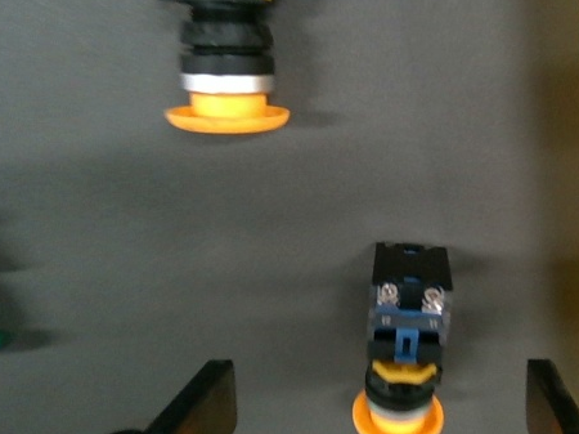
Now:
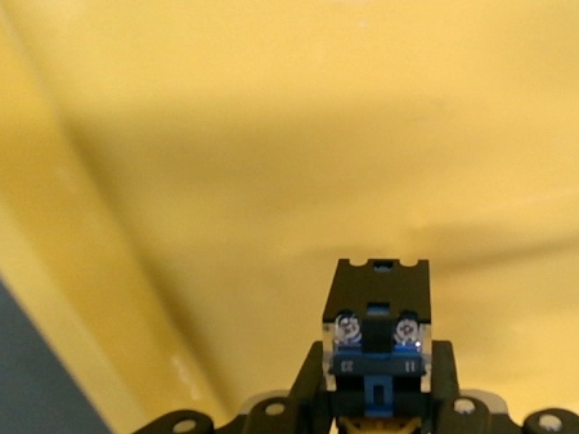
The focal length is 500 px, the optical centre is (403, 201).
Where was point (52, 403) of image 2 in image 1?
[468, 331]
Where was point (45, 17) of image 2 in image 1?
out of view
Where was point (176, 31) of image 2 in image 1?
out of view
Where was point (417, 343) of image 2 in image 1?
moved
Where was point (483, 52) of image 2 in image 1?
out of view
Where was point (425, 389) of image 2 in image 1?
on the gripper
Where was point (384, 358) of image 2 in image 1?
moved
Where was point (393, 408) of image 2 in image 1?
moved
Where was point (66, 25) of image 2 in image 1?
out of view
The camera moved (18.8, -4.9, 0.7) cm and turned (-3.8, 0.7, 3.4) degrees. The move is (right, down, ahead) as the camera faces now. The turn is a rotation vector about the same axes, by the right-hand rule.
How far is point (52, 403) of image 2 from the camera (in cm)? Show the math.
Same point in image 1: (468, 331)
Lens distortion: small
Corrected for the turn = (468, 331) rotated by (3.8, -0.7, -3.4) degrees = (467, 292)
Shift in x = 467 - 52 = 415 px
Pixels from centre = 467 - 403 = 64 px
Depth = (focal length · move right - pixels from centre · move ahead) / shift = (500 · 18.8 - 64 · 0.7) / 415 = (9400 - 44.8) / 415 = 9355.2 / 415 = 22.5 cm
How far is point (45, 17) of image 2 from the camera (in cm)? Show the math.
Same point in image 1: out of view, so can't triangulate
Depth by eye ≈ 15.2 cm
